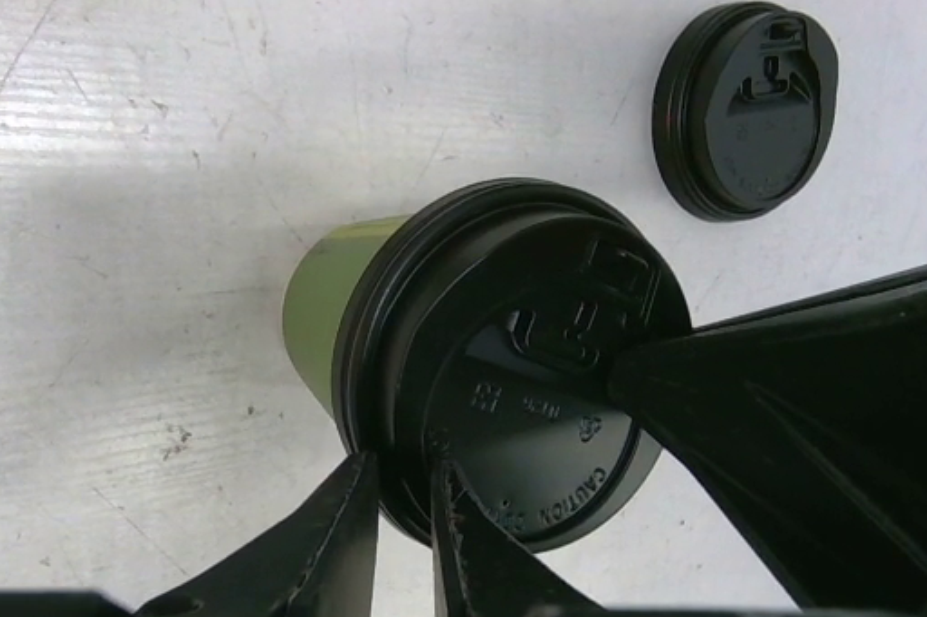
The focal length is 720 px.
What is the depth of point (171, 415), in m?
0.24
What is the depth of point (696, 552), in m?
0.38
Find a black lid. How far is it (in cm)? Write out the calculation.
Location: (745, 93)
Edge pixels: (731, 220), (754, 2)
Apparent span = √((754 − 731)² + (220 − 2)²) = 219 px
True span ≈ 8.7 cm
Depth = focal length × true span / apparent span = 720 × 8.7 / 219 = 28.6 cm
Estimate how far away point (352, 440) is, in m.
0.15
